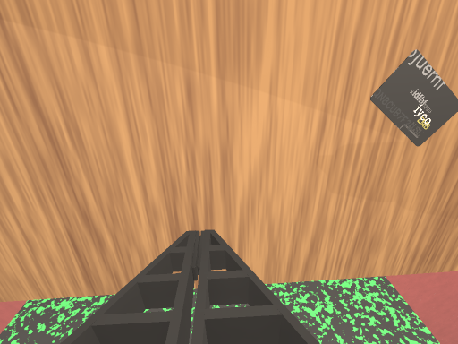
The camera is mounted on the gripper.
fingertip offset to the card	right by 20.4 cm / up by 4.0 cm / forward by 14.2 cm
